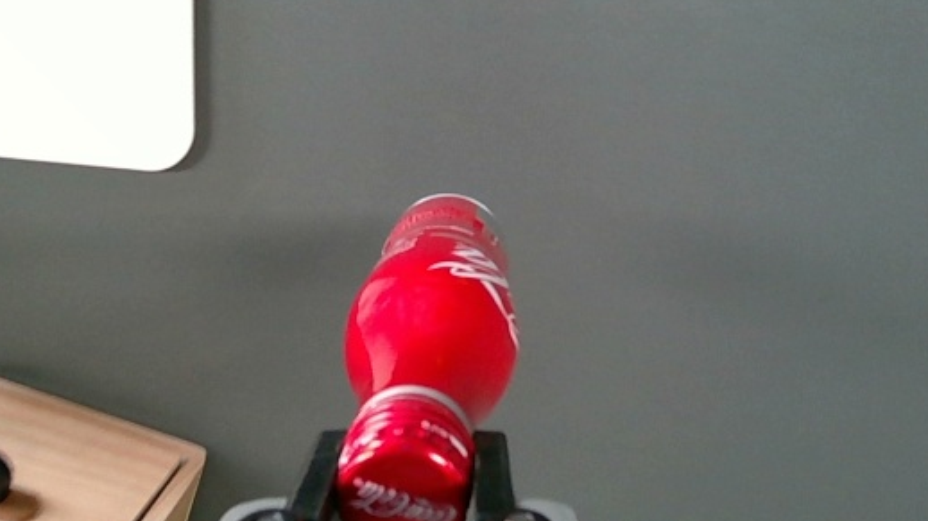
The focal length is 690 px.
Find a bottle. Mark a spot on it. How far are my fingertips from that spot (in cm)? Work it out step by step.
Where the fingertips would meet: pixel (401, 471), depth ≈ 15.5 cm
Bottle: pixel (430, 330), depth ≈ 16.8 cm
Ahead = object depth - fingertip depth = 16.8 - 15.5 = 1.3 cm
Right of the fingertips ≈ 0.6 cm
Down from the fingertips ≈ -3.0 cm
Total distance = sqrt(ahead^2 + right^2 + down^2) = sqrt(1.3^2 + 0.6^2 + (-3.0)^2) = 3.3 cm
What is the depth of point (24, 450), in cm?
52.1
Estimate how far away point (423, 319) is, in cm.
17.0
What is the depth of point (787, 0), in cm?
47.6
